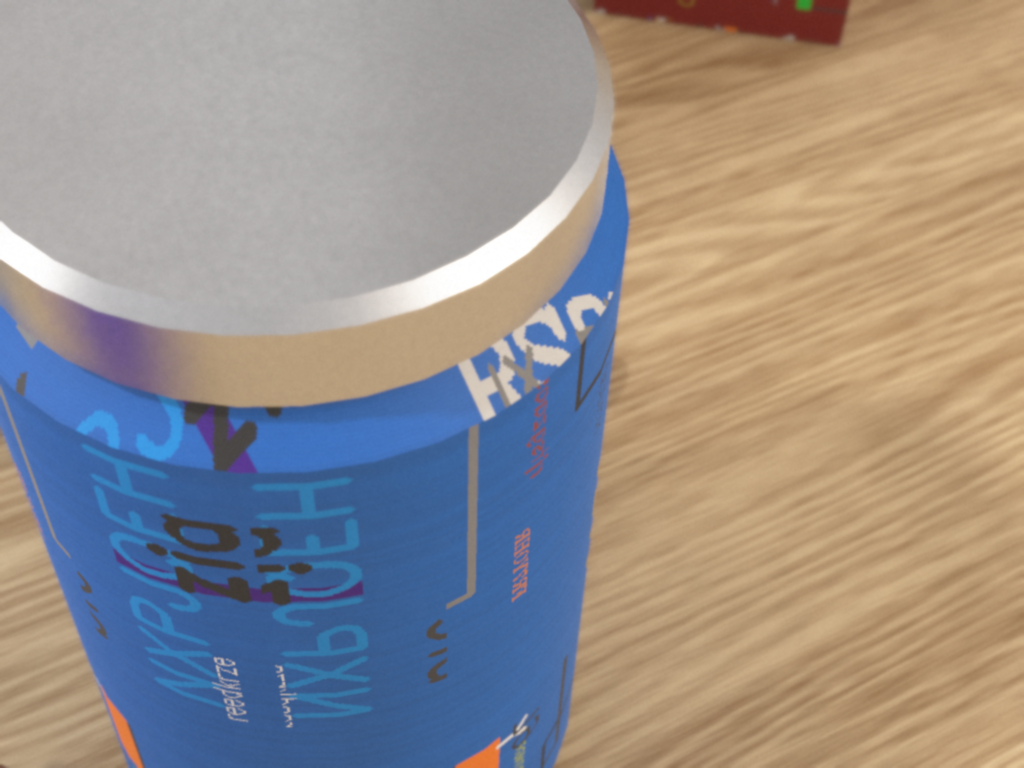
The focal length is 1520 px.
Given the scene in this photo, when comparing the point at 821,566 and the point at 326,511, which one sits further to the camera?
the point at 821,566

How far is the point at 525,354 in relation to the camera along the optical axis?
0.546 ft

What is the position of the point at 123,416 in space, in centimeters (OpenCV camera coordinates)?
(-4.1, 0.3, 16.0)

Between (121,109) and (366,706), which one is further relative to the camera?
(366,706)

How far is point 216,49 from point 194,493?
50 mm

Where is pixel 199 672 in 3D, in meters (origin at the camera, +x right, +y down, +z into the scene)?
(-0.040, 0.037, 0.195)

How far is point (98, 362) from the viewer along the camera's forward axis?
155 millimetres

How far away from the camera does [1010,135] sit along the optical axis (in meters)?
0.38

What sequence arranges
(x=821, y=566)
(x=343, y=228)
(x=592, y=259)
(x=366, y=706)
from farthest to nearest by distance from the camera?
1. (x=821, y=566)
2. (x=366, y=706)
3. (x=592, y=259)
4. (x=343, y=228)

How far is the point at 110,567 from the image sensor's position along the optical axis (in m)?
0.18

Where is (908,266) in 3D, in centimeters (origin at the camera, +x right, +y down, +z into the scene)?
(9.2, -2.7, 35.4)

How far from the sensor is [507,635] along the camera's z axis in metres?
0.20

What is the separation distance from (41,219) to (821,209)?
24.6cm

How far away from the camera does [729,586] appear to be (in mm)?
297

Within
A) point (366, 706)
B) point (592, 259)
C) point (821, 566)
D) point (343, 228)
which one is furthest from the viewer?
point (821, 566)

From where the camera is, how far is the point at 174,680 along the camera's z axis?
200 mm

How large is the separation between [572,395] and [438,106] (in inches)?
1.45

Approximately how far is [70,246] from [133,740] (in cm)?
10.7

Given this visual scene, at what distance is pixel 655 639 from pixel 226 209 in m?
0.16

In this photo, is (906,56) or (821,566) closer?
(821,566)

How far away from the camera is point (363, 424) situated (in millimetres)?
159

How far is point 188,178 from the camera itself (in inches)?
6.20

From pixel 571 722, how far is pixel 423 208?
0.482 feet
